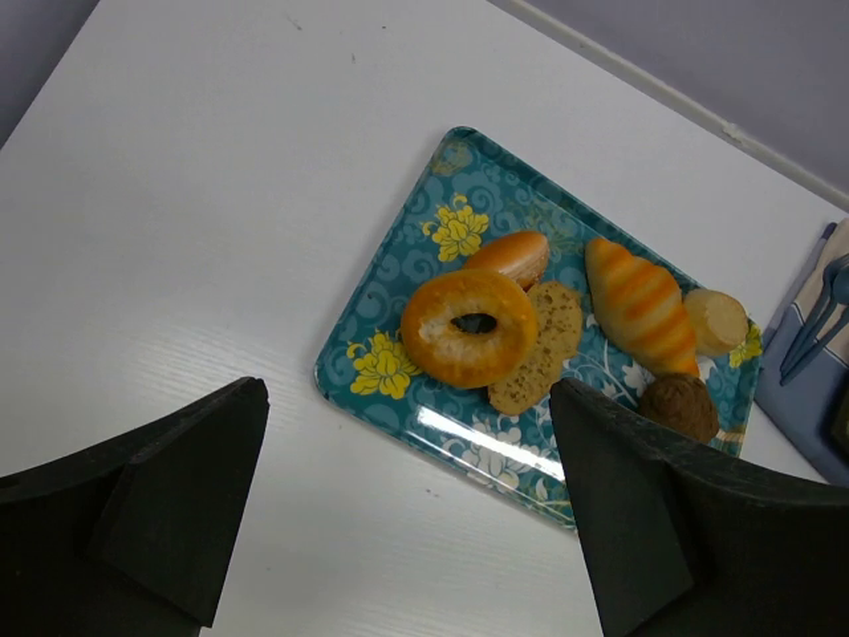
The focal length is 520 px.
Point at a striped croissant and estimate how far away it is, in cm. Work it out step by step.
Position in the image: (641, 305)
Endpoints: (598, 323), (681, 295)
Size in the image = √((681 - 598)² + (323 - 295)²) = 88 px
Physical size ≈ 7.2 cm
Depth = focal length · physical size / size in the image = 520 · 7.2 / 88 = 42.5 cm
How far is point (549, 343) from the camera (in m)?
0.405
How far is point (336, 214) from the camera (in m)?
0.408
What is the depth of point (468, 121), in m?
0.466
